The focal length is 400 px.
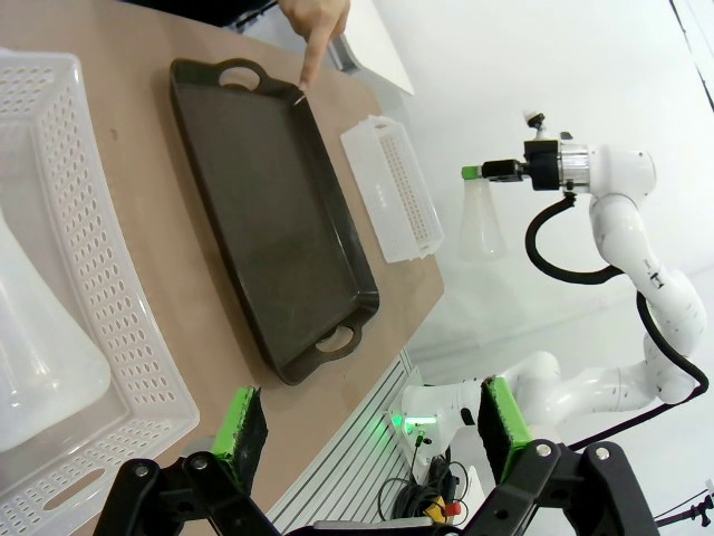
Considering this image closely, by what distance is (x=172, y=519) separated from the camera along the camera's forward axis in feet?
0.296

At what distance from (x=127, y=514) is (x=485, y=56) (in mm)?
1648

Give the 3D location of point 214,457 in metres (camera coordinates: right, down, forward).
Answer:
(-0.038, 0.049, 0.096)

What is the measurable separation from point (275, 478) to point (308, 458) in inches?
2.43

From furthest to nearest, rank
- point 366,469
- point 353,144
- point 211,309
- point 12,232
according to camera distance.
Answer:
point 366,469 > point 353,144 > point 211,309 > point 12,232

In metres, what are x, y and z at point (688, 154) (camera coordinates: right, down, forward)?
(1.293, -0.461, 1.138)

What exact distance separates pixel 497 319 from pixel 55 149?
172.6cm

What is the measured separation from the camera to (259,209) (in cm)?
48.6

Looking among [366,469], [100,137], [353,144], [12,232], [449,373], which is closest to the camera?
[12,232]

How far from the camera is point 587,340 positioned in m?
1.560

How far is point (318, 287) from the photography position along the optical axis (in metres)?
0.556

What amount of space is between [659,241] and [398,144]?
3.954ft

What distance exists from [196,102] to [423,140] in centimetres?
126.6

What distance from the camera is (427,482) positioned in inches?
40.09

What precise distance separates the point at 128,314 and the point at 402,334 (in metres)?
0.579

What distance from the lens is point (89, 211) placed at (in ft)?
0.783

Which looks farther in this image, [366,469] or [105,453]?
[366,469]

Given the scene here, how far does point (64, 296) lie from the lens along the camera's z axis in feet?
0.828

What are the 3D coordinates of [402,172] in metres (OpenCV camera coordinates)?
(0.105, -0.233, 0.910)

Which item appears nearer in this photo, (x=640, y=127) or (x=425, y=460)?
(x=425, y=460)

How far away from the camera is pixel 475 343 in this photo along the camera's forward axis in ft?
5.860

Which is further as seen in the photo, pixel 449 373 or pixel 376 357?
pixel 449 373

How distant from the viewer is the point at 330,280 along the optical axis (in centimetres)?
58.7
